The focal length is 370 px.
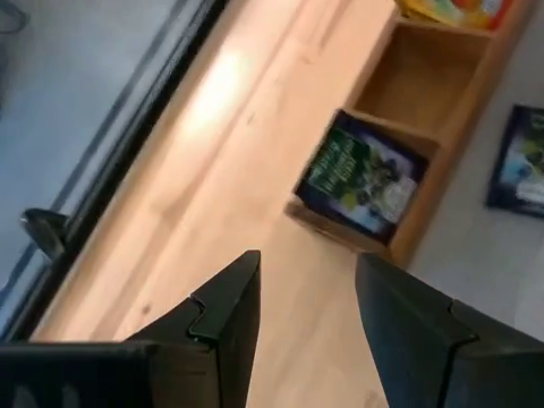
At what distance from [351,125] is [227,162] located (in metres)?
0.137

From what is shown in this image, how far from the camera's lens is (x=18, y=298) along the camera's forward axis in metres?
0.372

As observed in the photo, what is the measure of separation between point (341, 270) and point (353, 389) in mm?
81

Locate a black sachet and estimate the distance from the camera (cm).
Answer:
(360,183), 24.6 cm

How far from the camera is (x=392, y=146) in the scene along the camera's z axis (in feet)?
0.814

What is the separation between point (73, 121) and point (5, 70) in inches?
36.32

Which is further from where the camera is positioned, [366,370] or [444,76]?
[444,76]

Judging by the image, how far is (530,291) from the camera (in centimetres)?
22.0

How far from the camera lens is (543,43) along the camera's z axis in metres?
0.265

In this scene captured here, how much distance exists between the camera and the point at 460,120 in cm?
22.9

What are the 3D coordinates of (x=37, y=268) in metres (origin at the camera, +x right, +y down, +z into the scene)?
(-0.238, 0.065, 0.375)

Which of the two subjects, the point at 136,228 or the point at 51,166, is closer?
the point at 136,228

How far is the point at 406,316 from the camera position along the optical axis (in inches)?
2.89

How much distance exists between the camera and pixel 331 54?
1.117 ft

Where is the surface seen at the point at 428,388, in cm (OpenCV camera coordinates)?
(2.9, 3.3, 6.5)

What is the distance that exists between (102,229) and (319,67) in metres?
0.271

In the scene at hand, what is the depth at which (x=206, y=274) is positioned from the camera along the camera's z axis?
0.318 m

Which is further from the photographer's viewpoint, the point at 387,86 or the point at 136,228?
the point at 136,228
